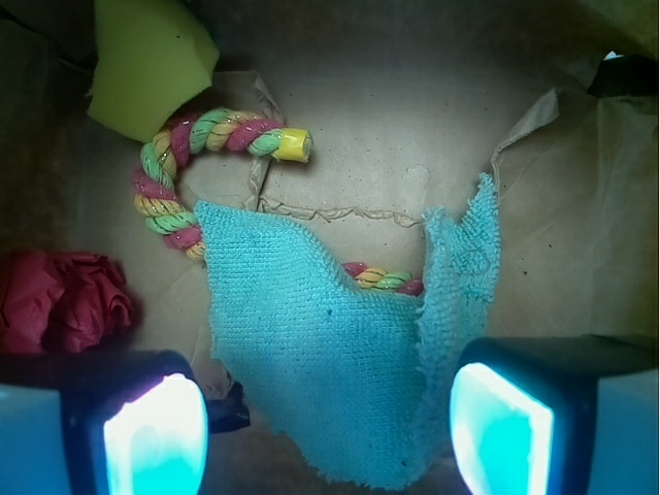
The camera sees the surface at [94, 57] at a depth of 14.1 cm.
The camera sees the teal cloth located at [319, 360] at a depth of 10.5 cm.
The camera sees the yellow block located at [151, 61] at a depth of 11.9 cm.
The camera sees the surface at [318, 253] at a depth of 11.8 cm.
The camera sees the surface at [222, 341] at a depth of 12.7 cm.
